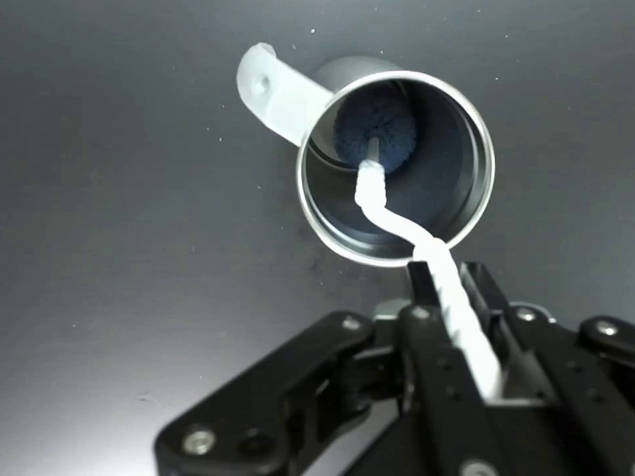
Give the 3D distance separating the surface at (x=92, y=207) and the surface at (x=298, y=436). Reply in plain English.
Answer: The actual distance between the surface at (x=92, y=207) and the surface at (x=298, y=436) is close to 0.423 meters.
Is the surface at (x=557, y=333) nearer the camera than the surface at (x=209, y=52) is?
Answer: yes
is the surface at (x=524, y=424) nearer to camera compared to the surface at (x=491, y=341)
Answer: yes
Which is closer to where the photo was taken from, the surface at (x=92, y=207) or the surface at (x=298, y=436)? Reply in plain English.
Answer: The nearer to the camera, of the surface at (x=92, y=207) and the surface at (x=298, y=436), is the surface at (x=298, y=436).
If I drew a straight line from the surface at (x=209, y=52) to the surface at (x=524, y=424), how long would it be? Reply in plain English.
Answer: The direct distance between the surface at (x=209, y=52) and the surface at (x=524, y=424) works out to 0.405 meters.
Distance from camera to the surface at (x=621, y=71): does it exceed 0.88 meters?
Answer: no
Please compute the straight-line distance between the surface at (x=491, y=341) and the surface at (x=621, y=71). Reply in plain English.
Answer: The Euclidean distance from the surface at (x=491, y=341) to the surface at (x=621, y=71) measures 0.390 meters.
